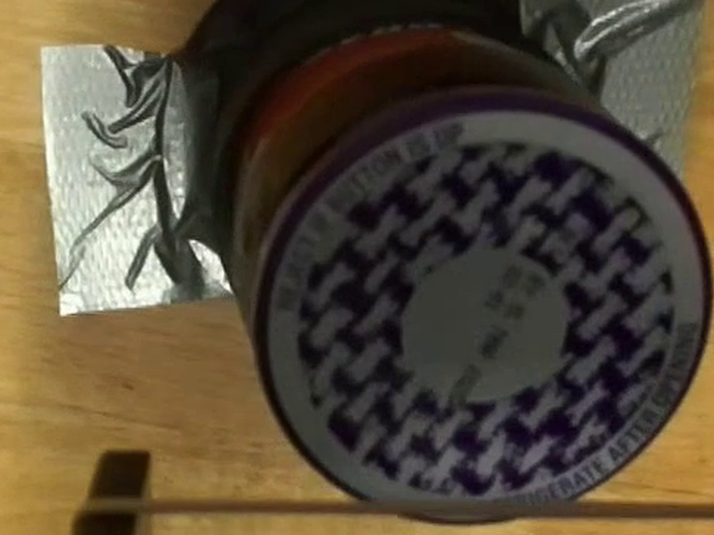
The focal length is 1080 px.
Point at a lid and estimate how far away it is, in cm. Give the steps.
Position in the image: (485, 291)
Edge pixels: (255, 293), (710, 293)
Span in pixels = 710 - 255 = 455 px
Actual span ~ 6.5 cm
Depth = focal length * actual span / span in pixels = 1080 * 6.5 / 455 = 15.4 cm
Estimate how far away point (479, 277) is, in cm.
15.5
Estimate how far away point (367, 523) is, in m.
0.327
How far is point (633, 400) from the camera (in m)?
0.161
